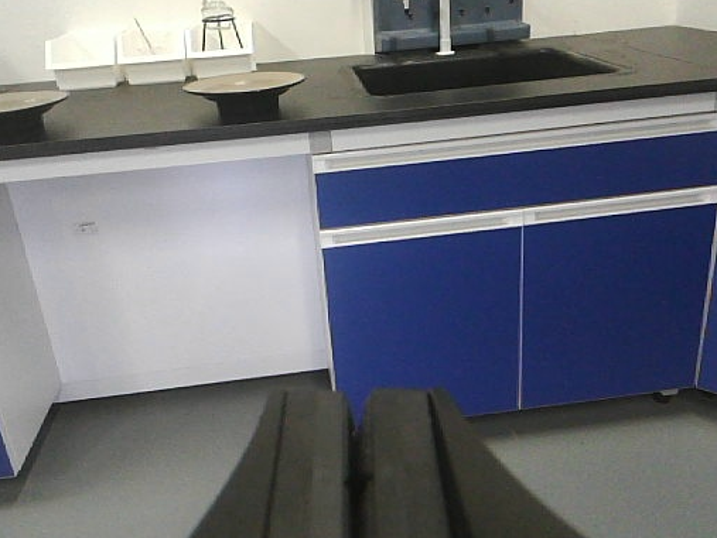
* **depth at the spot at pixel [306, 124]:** 1.20 m
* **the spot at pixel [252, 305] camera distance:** 1.74 m
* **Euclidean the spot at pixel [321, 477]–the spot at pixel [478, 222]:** 1.27 m
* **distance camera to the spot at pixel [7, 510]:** 1.47 m
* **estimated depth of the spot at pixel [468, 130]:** 1.25 m
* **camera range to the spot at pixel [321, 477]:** 0.09 m
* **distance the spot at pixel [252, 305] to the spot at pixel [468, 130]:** 0.75 m
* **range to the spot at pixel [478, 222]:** 1.33 m
